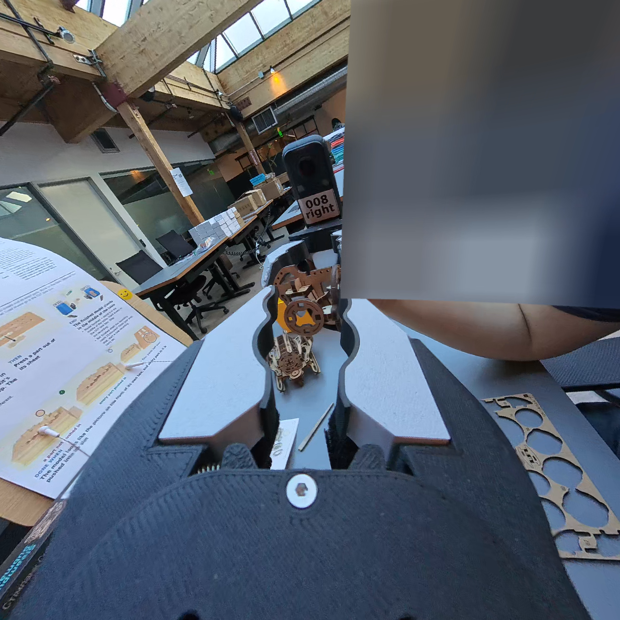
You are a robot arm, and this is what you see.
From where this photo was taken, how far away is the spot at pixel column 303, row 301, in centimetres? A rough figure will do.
14cm.
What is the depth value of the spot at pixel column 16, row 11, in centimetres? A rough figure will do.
269cm.
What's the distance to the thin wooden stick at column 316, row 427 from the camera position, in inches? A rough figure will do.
17in.
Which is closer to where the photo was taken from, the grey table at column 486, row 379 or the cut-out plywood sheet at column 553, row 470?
The cut-out plywood sheet.
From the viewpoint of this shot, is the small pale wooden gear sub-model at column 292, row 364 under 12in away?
Nope.
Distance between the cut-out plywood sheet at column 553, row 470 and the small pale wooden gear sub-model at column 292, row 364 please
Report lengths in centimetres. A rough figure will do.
39cm.
